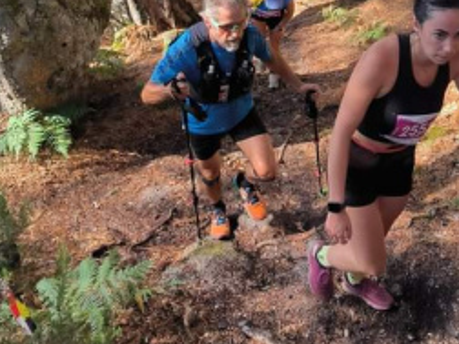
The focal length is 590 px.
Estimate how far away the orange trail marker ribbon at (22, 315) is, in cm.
270.9
